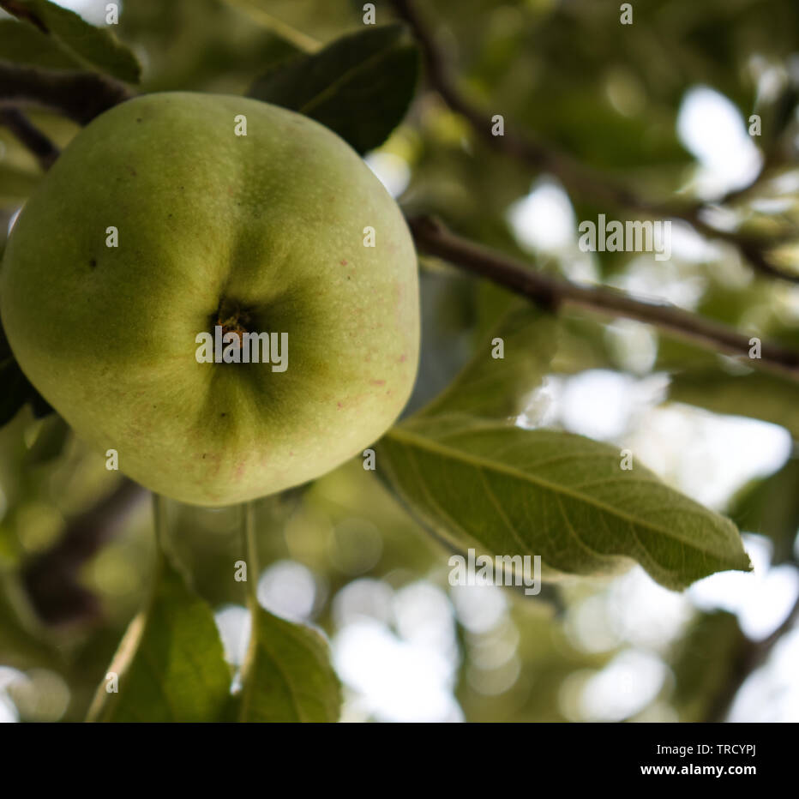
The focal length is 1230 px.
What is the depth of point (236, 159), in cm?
20.3
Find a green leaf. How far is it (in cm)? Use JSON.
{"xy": [552, 501], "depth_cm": 23.5}
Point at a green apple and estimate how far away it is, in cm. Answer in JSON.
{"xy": [200, 271], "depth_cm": 19.9}
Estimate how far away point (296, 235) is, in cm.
20.1
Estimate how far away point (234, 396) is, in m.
0.206
